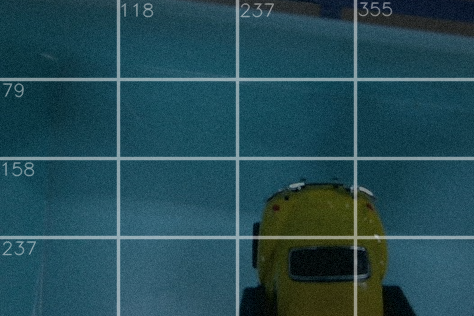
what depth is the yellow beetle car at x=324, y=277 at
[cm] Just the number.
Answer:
13.4
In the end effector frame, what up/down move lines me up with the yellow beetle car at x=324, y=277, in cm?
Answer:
up by 2.3
